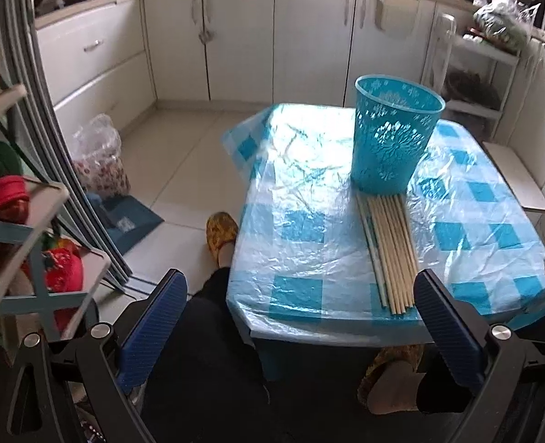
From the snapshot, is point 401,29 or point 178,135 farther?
point 178,135

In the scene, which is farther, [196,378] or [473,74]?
[473,74]

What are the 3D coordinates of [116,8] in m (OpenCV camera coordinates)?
(-0.778, -0.962, 0.890)

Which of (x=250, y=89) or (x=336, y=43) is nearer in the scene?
(x=336, y=43)

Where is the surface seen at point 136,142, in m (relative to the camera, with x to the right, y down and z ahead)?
(-0.764, -0.417, 1.399)

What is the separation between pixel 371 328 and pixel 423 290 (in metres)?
0.222

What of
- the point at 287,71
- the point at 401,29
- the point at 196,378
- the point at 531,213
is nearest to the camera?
the point at 196,378

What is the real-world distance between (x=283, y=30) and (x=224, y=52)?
322 millimetres

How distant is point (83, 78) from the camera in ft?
2.955

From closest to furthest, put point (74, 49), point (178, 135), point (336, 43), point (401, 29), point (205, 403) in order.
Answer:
point (205, 403)
point (74, 49)
point (401, 29)
point (336, 43)
point (178, 135)

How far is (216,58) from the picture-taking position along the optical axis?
1.249 meters

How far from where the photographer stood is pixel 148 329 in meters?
0.081

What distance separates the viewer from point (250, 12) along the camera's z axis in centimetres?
105.9

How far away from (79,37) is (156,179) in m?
0.769

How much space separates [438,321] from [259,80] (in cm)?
142.2

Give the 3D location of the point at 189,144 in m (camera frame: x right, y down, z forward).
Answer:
(-0.471, -0.424, 1.503)

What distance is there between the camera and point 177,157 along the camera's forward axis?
4.587 ft

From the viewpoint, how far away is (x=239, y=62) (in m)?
1.244

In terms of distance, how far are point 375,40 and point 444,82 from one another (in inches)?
14.73

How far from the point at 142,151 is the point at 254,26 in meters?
0.911

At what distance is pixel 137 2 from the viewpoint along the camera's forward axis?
1007mm

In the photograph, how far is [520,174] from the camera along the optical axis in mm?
770

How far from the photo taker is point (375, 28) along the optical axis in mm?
992
